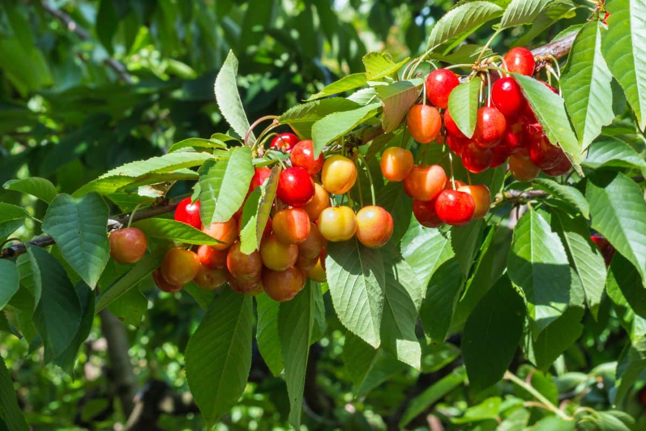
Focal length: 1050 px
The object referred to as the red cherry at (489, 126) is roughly 0.023 metres long.
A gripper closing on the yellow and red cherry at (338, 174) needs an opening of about 0.021 metres.
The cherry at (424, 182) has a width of 0.021 metres.
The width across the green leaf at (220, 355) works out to 0.040 metres.
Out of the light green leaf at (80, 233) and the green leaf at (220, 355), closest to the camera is the light green leaf.
